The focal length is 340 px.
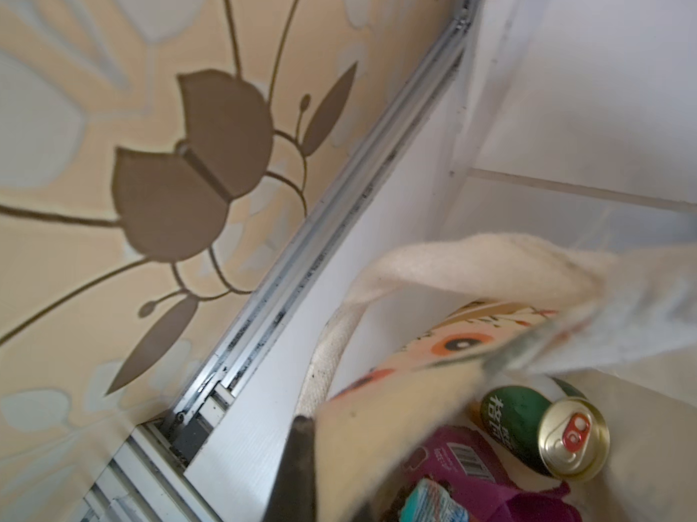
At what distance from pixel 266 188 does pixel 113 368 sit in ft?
0.692

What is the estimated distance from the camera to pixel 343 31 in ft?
1.013

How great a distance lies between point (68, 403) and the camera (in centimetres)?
26.0

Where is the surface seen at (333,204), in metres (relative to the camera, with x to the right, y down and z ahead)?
(-0.022, -0.073, 0.455)

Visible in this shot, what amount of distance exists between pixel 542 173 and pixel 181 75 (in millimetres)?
253

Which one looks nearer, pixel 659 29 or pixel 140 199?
pixel 140 199

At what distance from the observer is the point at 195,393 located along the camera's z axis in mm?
413

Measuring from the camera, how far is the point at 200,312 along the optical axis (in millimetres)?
365

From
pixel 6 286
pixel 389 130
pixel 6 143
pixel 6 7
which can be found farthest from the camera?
pixel 389 130

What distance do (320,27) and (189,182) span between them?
6.63 inches

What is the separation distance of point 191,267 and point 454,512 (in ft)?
0.861

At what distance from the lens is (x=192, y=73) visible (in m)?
0.196

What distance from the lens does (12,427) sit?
0.224 metres

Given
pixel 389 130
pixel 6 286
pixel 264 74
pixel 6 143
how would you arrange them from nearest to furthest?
pixel 6 143 < pixel 6 286 < pixel 264 74 < pixel 389 130

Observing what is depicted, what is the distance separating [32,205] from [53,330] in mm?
94

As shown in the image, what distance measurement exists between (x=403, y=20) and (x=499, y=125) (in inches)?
8.91

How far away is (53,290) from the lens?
194 mm

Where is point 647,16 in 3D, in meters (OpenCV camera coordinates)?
(0.229, -0.178, 0.272)

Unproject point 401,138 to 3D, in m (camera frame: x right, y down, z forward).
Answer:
(0.070, -0.155, 0.451)

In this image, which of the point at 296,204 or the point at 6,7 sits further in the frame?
the point at 296,204

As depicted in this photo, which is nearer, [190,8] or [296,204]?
[190,8]

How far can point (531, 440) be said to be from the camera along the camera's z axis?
23.9cm

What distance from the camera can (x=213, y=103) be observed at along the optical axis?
0.223m
